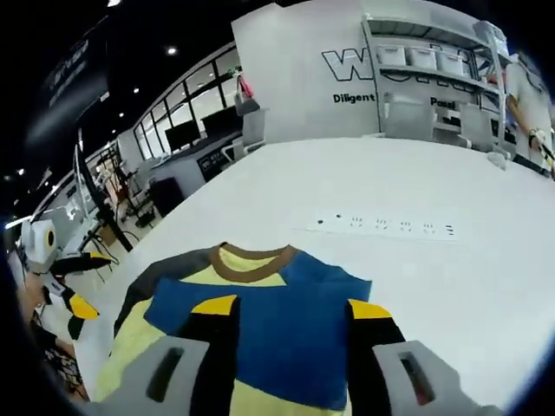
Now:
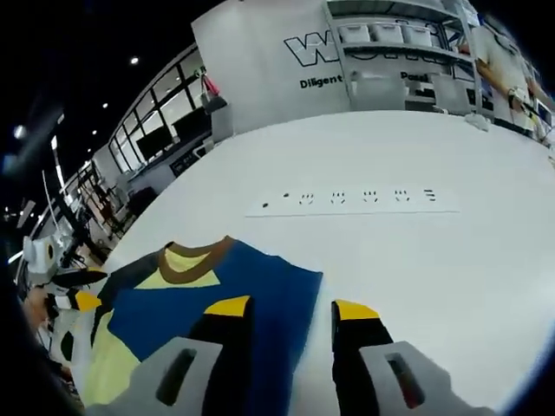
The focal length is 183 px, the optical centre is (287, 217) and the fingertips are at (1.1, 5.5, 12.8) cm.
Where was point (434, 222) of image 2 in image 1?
[451, 252]
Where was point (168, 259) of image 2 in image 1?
[223, 258]
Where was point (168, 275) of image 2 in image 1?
[224, 272]
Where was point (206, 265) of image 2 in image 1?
[271, 268]
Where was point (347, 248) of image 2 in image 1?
[388, 265]
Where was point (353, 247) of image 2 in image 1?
[392, 265]
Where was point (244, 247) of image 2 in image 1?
[306, 256]
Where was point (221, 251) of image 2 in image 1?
[286, 258]
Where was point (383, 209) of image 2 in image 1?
[415, 237]
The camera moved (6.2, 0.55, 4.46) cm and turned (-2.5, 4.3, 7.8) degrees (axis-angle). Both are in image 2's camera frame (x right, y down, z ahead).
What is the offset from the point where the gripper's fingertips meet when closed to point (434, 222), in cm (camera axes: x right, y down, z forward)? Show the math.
In image 1: (451, 252)
Lens distortion: too large to triangulate
Depth by eye ≈ 15.2 cm
Right of the camera ≈ 15.9 cm
Down from the camera ≈ 0.5 cm
From the fingertips = (right, down, depth) − fingertips = (15.9, 0.5, 15.2) − (1.1, 5.5, 12.8) = (14.8, -5.0, 2.4) cm
Between the fingers? no
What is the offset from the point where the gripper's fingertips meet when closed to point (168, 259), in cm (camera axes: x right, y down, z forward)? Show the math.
In image 1: (223, 258)
Lens distortion: too large to triangulate
Depth by eye ≈ 22.1 cm
Right of the camera ≈ -17.3 cm
Down from the camera ≈ 6.2 cm
From the fingertips = (right, down, depth) − fingertips = (-17.3, 6.2, 22.1) − (1.1, 5.5, 12.8) = (-18.4, 0.7, 9.3) cm
Between the fingers? no
